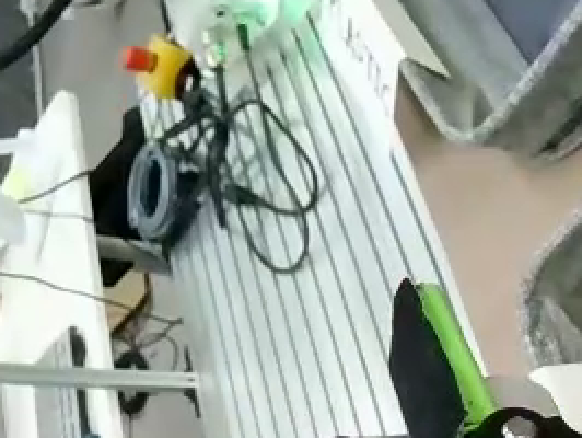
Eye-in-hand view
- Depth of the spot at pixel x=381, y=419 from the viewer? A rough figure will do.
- From where the picture was taken, the spot at pixel x=381, y=419 is about 752 millimeters away.
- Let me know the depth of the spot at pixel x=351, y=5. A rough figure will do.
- The spot at pixel x=351, y=5 is at a depth of 527 millimeters.
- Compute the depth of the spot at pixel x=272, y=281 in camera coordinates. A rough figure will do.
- Seen from the camera, the spot at pixel x=272, y=281 lies at a depth of 914 millimeters.
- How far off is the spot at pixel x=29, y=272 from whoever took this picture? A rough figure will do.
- The spot at pixel x=29, y=272 has a depth from the camera of 1195 millimeters.
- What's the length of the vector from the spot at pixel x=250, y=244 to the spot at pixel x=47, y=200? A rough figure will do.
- The straight-line distance between the spot at pixel x=250, y=244 and the spot at pixel x=47, y=200 is 368 millimeters.
